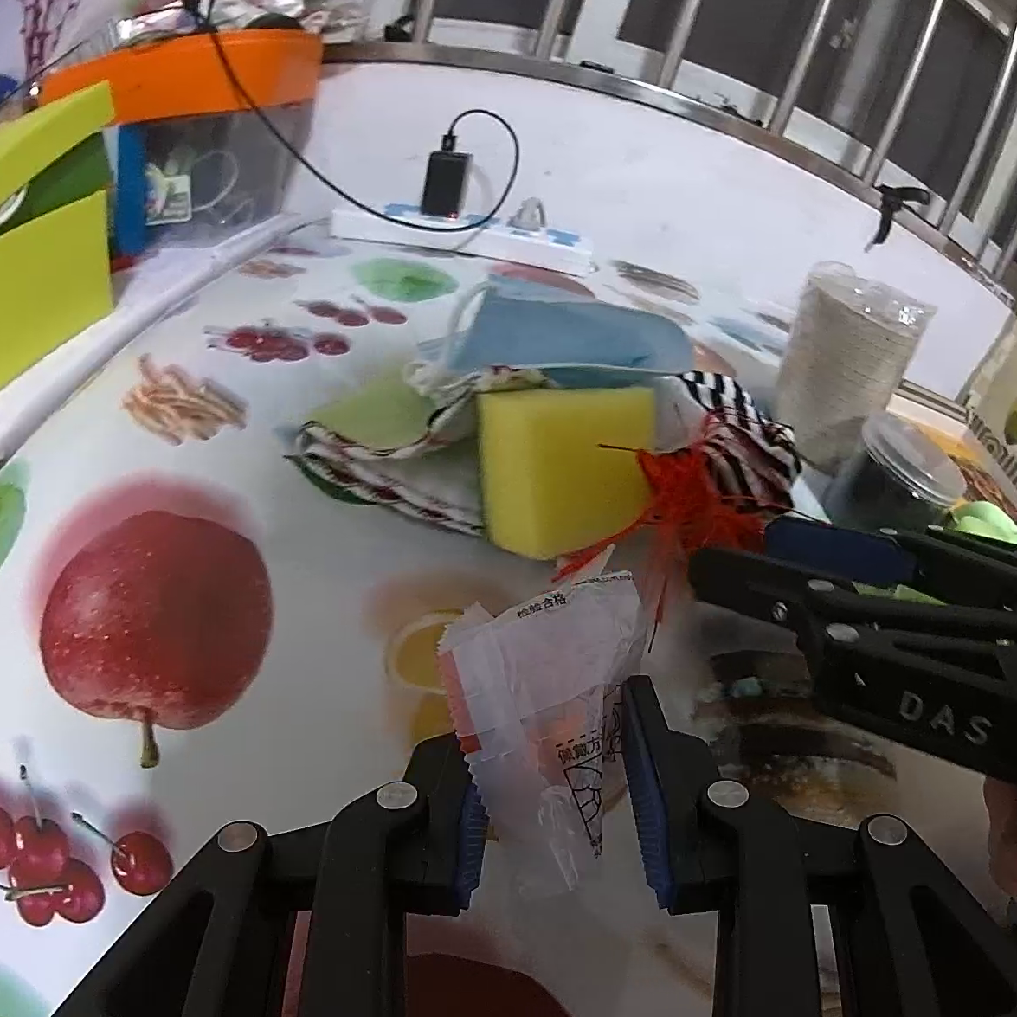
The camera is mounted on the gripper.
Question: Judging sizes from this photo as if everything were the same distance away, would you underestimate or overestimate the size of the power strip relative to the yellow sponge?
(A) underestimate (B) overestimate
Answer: (A) underestimate

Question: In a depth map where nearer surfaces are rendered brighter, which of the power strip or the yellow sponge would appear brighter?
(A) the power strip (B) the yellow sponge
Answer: (B) the yellow sponge

